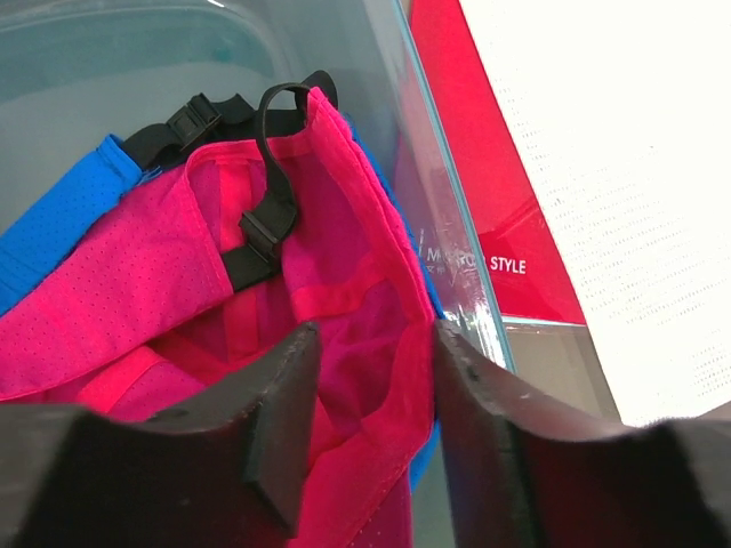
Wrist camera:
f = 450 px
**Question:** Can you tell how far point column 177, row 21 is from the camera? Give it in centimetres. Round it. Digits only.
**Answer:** 22

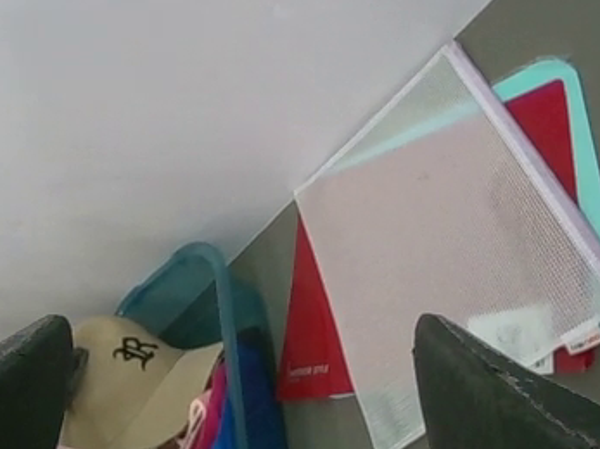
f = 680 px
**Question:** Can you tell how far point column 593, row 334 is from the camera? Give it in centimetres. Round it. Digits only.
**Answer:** 47

